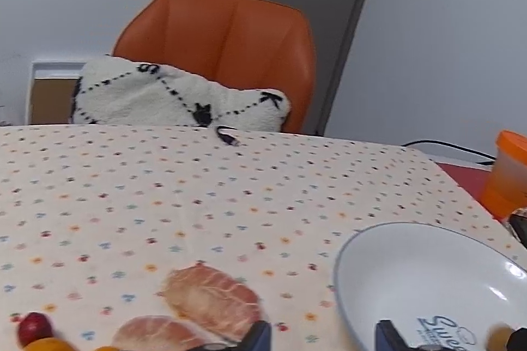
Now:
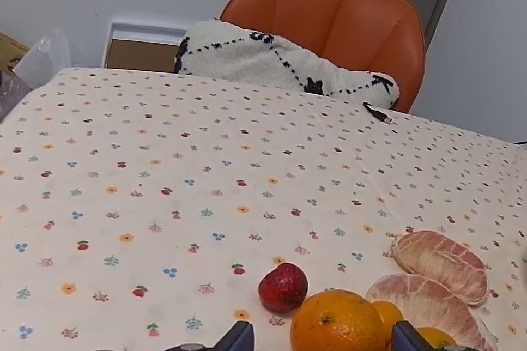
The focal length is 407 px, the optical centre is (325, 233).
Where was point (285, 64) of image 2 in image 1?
[173, 92]
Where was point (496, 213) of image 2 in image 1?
[332, 230]
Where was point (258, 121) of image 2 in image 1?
[88, 166]
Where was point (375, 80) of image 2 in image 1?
[264, 97]
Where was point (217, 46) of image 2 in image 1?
[107, 82]
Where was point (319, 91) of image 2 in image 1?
[207, 115]
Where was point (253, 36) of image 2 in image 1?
[140, 69]
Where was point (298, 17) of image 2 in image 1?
[188, 42]
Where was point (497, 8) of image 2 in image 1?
[411, 7]
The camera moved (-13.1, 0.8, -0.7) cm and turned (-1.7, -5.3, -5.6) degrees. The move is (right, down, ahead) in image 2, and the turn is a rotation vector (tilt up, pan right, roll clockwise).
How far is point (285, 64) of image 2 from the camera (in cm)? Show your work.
Same point in image 1: (173, 92)
Lens distortion: too large to triangulate
Estimated depth ≈ 78.0 cm
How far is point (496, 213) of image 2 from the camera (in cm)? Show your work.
Same point in image 1: (332, 230)
Lens distortion: too large to triangulate
Estimated depth ≈ 38.6 cm
